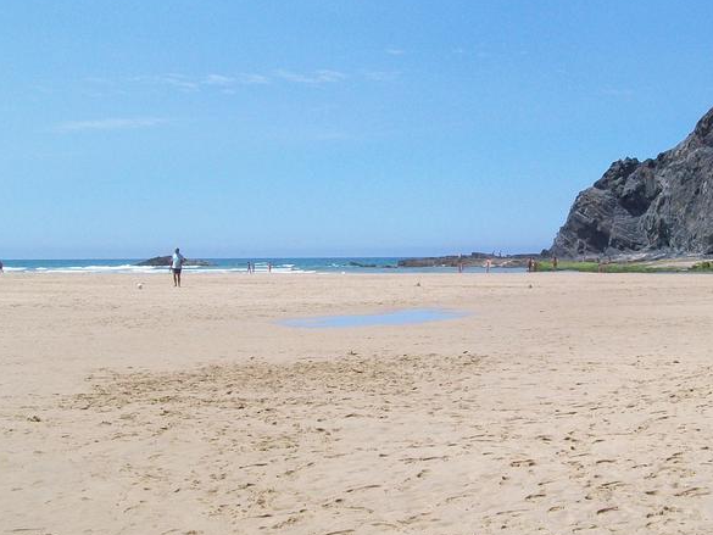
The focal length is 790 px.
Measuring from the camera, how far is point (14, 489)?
21.0ft

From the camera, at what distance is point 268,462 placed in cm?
690

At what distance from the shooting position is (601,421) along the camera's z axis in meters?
7.64

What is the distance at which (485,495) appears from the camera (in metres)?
5.68

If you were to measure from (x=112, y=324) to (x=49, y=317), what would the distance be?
111 inches

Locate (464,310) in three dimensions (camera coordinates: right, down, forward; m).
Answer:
(3.25, 1.27, 23.44)

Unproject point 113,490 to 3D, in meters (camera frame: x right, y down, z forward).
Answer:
(-1.78, 1.66, 6.31)

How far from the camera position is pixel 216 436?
7864 millimetres

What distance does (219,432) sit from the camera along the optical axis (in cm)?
806

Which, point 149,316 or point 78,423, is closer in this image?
point 78,423

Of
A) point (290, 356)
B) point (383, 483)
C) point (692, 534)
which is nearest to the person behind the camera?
point (692, 534)

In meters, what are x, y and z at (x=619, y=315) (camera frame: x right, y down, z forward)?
(6.75, 1.24, 19.70)

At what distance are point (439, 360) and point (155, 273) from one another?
199ft

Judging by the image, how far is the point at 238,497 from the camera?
5.99 metres

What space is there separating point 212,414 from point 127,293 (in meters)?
26.3

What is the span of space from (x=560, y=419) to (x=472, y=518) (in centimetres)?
288

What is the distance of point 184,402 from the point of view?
31.4ft

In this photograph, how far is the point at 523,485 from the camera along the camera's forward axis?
5.80 m

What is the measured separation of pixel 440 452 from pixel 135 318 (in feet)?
50.7

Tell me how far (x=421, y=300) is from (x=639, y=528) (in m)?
23.4

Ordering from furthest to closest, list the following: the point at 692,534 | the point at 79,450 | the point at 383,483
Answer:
the point at 79,450 > the point at 383,483 > the point at 692,534

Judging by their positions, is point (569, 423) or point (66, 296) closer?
point (569, 423)

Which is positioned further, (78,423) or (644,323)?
(644,323)
